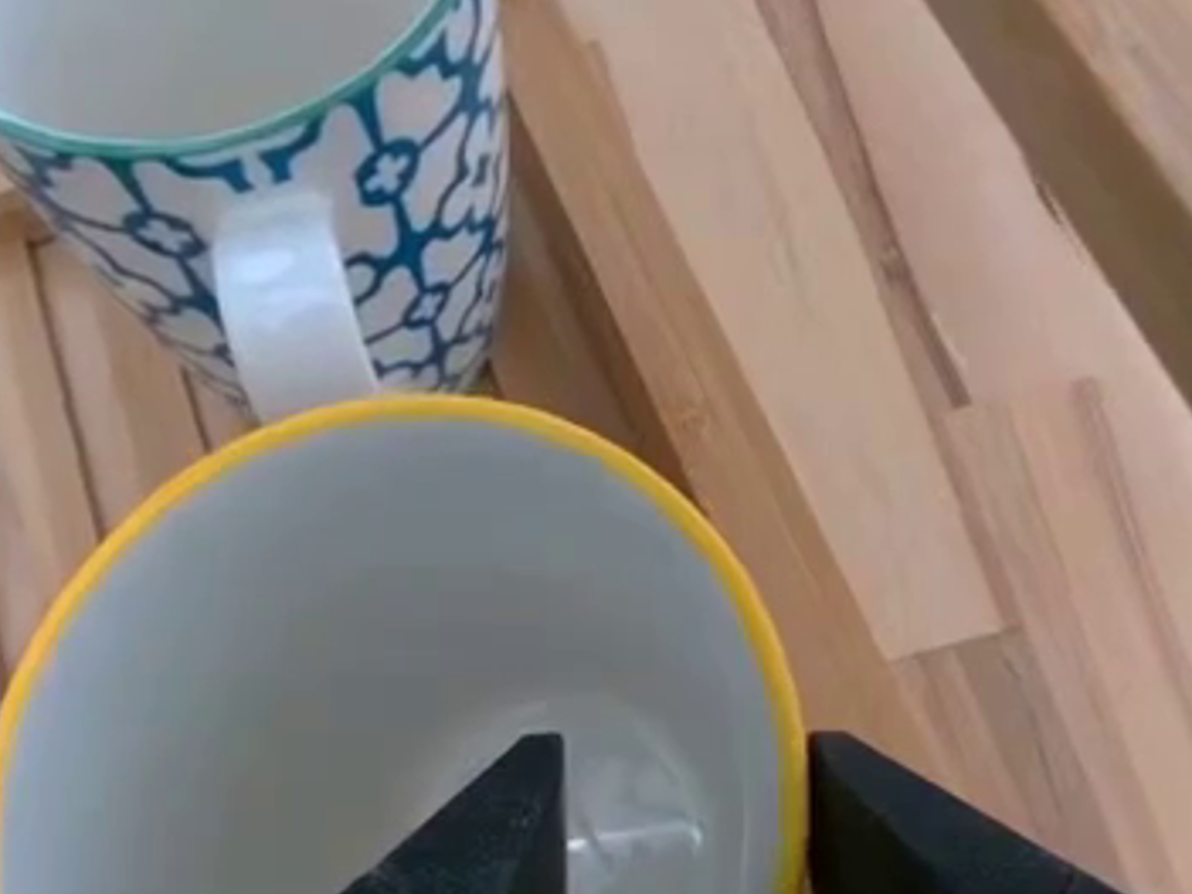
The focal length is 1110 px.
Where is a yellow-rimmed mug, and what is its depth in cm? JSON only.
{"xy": [365, 749], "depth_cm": 13.7}
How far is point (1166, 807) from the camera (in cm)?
21.2
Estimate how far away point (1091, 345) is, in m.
0.248
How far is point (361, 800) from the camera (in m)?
0.139
